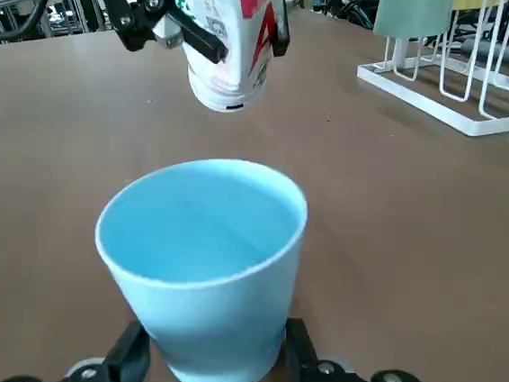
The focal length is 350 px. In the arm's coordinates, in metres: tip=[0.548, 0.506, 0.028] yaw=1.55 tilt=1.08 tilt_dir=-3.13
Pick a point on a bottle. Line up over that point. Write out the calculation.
Bottle: pixel (229, 46)
Where the gripper would land: (224, 361)
Error right in the image ≈ 0.012 m
Error up in the image ≈ 0.101 m
Image right, in the arm's axes = (cos(yaw), sin(yaw)) = (cos(1.55), sin(1.55)) = (0.021, 1.000)
Image up, in the arm's axes = (-sin(yaw), cos(yaw)) = (-1.000, 0.021)
Move = error right × image right + error up × image up = 0.012 × (0.021, 1.000) + 0.101 × (-1.000, 0.021) = (-0.101, 0.014) m
Goal = tip + move = (0.548, 0.506) + (-0.101, 0.014) = (0.447, 0.520) m
Length of the move = √((-0.101)² + 0.014²) = 0.102 m
Lined up before the move (within 0.02 m)? 0.102 ≥ 0.02, so no
